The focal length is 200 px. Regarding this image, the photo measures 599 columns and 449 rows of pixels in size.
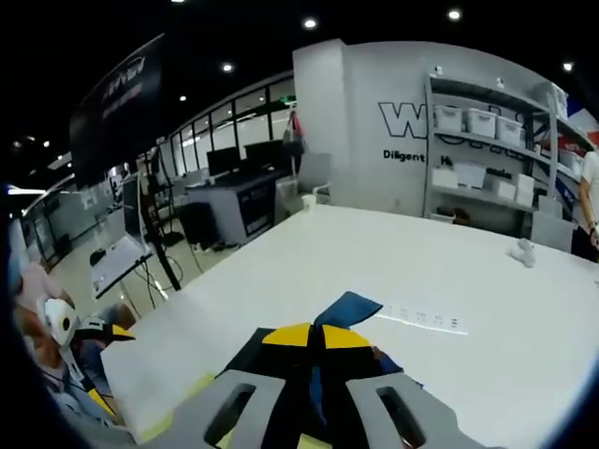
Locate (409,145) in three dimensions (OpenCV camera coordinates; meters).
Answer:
(1.194, -1.070, 2.011)

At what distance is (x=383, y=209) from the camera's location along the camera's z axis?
250.2cm

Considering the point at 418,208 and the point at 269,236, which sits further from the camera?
the point at 418,208

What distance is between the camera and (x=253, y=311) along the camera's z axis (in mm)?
427

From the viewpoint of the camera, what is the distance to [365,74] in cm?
183.1

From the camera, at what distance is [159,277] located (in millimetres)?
1789

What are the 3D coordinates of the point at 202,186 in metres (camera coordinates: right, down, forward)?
(-1.390, -0.609, 2.228)

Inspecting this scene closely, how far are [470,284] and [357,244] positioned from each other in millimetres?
402

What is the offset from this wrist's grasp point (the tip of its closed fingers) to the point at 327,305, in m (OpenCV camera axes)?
(0.027, 0.110, 0.307)

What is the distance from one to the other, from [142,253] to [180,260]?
200.6cm

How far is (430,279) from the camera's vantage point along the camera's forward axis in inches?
18.30

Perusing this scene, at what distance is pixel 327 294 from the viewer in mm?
468

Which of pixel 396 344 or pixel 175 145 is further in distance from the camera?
pixel 175 145

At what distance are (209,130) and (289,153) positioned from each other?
3243mm

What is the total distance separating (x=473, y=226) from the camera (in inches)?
72.40

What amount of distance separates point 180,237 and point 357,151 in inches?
115.24

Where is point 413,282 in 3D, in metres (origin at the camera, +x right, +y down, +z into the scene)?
(0.274, 0.129, 0.469)

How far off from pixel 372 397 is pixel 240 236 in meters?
2.309

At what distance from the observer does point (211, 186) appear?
6.966ft

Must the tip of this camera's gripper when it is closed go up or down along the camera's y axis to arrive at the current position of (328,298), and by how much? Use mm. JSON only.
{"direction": "down", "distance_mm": 100}

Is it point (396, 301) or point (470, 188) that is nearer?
point (396, 301)

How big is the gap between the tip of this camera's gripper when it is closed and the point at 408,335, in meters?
0.312

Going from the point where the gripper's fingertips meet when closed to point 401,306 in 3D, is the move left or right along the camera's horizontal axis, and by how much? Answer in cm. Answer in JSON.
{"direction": "right", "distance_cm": 19.8}

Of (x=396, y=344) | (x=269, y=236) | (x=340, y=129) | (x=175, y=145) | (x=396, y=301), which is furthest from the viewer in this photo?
(x=175, y=145)

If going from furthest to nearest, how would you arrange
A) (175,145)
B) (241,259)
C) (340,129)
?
(175,145)
(340,129)
(241,259)

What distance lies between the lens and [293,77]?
8.656 ft

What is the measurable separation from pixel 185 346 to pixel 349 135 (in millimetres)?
2464
